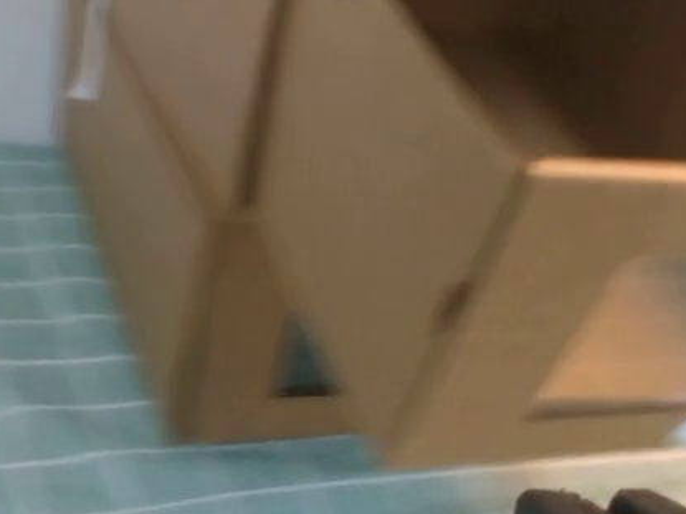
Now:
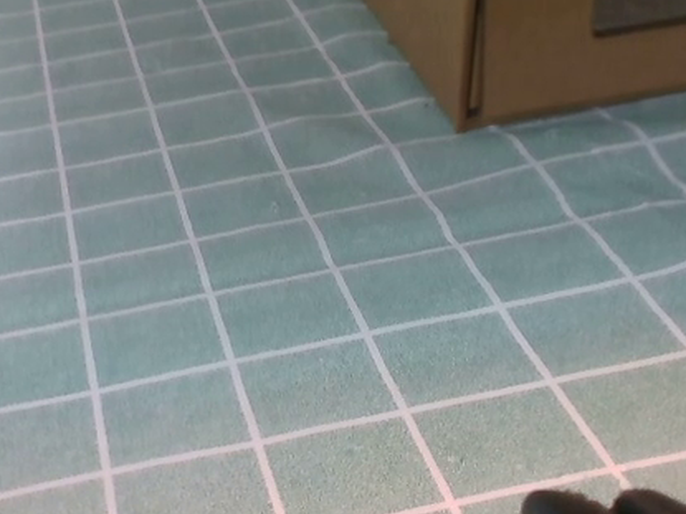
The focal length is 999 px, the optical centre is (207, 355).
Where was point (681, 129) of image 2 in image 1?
[342, 473]
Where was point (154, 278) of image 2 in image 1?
out of view
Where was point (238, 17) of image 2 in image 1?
out of view
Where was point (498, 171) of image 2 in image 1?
[196, 494]
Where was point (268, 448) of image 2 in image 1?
out of view
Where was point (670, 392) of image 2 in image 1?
out of view
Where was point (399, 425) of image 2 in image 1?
out of view
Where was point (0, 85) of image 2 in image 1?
out of view
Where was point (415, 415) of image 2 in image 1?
out of view
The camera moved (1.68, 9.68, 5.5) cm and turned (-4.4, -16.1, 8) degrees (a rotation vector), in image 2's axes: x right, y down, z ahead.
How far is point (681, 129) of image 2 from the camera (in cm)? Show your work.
In image 1: (342, 473)
Lens distortion: small
Corrected for the turn = (342, 473) rotated by (4.4, 16.1, -8) degrees = (656, 360)
Disparity in y = 360 - 129 = 231 px
Pixels from centre = 360 - 355 = 5 px
Depth = (focal length * move down - pixels from centre * move ahead) / disparity = (999 * 9.68 - 5 * 5.5) / 231 = (9670.32 - 27.5) / 231 = 9642.82 / 231 = 41.7 cm
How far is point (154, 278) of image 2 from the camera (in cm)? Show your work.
In image 1: out of view, so can't triangulate
Estimated depth ≈ 37.7 cm
